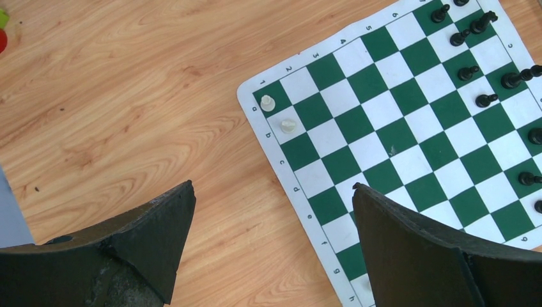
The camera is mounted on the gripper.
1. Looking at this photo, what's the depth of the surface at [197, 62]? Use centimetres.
approximately 35.5 centimetres
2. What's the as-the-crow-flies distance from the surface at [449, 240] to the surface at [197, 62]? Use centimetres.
approximately 34.6 centimetres
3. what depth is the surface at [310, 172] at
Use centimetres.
approximately 33.9 centimetres
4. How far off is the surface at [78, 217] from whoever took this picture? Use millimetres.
approximately 358 millimetres
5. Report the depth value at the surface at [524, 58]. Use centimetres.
approximately 32.8 centimetres
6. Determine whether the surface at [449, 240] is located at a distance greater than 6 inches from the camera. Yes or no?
no
